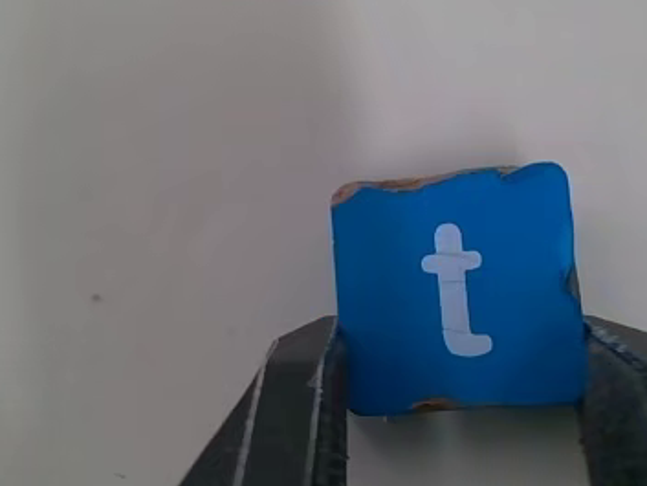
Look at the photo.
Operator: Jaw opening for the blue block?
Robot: About 0.031 m.
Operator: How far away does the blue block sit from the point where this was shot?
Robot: Roughly 0.098 m.
